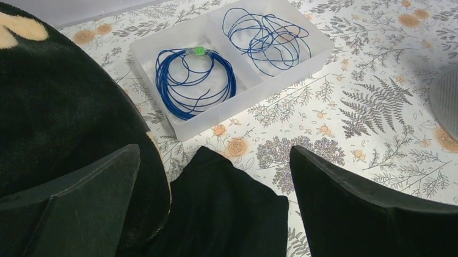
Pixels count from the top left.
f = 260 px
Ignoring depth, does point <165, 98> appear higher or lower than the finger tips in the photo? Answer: higher
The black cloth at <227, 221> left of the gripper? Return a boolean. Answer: false
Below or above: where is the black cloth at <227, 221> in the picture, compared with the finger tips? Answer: below
